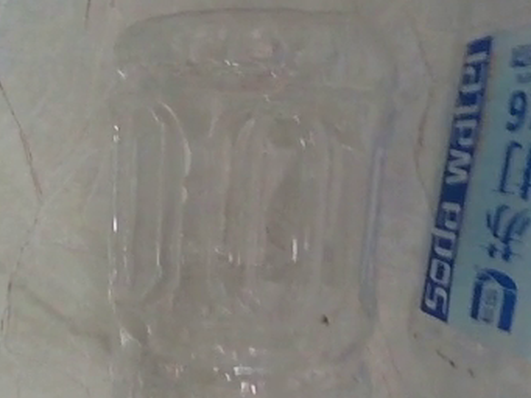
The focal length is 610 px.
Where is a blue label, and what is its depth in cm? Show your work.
Location: (467, 111)
Endpoints: (433, 316), (480, 40)
Apparent size = √((480 - 433)² + (316 - 40)²) = 280 px
Physical size ≈ 7.5 cm
Distance from the camera = focal length · physical size / apparent size = 610 · 7.5 / 280 = 16.3 cm
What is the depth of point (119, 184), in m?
0.165
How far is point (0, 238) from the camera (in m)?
0.162
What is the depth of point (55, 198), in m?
0.163
